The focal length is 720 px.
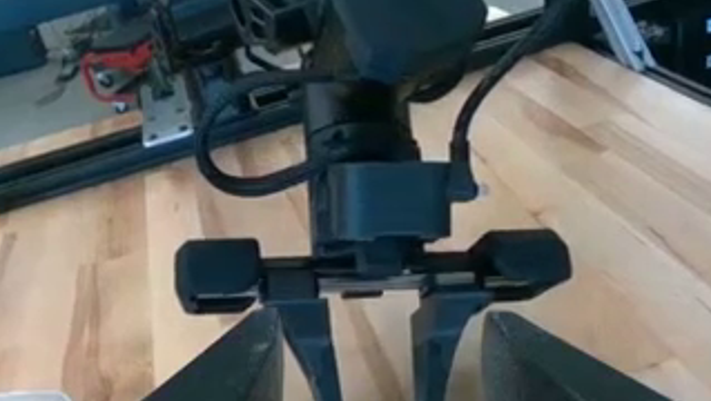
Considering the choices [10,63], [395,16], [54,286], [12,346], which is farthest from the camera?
[10,63]

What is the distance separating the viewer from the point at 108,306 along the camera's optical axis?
49.6 centimetres

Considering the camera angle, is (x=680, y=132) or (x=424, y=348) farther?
(x=680, y=132)

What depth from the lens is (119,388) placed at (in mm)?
418

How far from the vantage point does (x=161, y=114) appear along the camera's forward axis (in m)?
0.73

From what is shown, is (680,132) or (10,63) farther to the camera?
(10,63)

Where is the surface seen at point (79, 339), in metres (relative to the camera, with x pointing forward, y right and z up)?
(0.467, -0.184, -0.093)

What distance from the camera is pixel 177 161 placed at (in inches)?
27.04

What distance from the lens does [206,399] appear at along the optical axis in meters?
0.07

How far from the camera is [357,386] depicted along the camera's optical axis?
1.263 ft

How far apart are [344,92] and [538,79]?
0.40 meters

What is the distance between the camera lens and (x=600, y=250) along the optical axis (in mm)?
447

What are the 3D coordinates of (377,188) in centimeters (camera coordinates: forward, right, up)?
(29.9, 0.9, 0.5)

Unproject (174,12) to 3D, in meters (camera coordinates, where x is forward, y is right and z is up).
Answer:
(0.608, -0.154, 0.159)

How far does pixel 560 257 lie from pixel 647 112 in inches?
11.40

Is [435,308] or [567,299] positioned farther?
[567,299]

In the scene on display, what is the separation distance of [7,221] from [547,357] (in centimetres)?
65.6

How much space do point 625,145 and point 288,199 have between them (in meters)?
0.26

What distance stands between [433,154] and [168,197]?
23.1 centimetres

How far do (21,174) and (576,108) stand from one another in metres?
0.53

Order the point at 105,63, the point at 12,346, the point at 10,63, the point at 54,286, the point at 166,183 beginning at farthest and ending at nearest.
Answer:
the point at 10,63, the point at 105,63, the point at 166,183, the point at 54,286, the point at 12,346

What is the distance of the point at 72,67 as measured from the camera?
11.857ft

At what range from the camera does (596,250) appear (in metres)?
0.45
